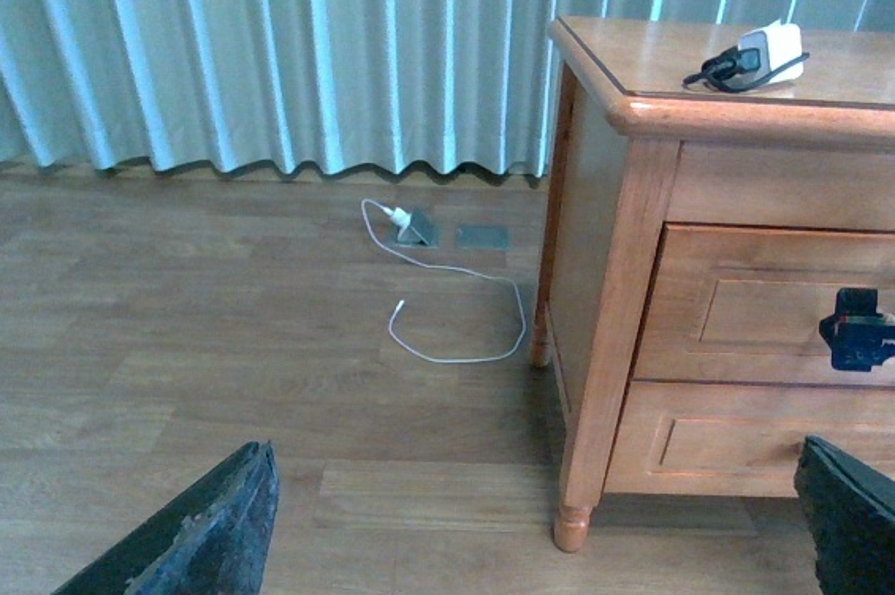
the charger located at (761, 57) height off gripper centerline, wrist view:
24 mm up.
the charger located at (761, 57) lateral offset:
193 mm to the right.
the nightstand located at (848, 109) offset left or right:
249 mm to the right.
